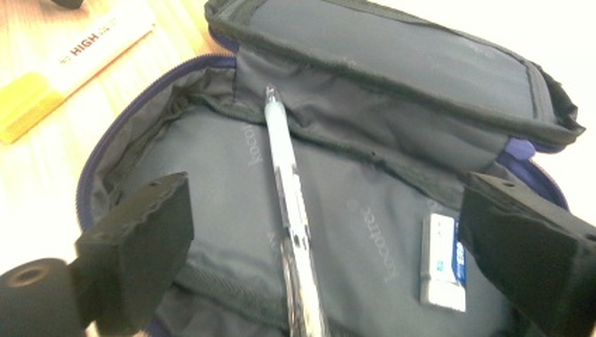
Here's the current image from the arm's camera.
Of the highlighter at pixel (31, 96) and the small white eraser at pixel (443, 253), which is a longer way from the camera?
the highlighter
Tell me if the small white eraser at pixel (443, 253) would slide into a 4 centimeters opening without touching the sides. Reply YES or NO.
YES
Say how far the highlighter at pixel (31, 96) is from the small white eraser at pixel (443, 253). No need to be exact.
24 centimeters
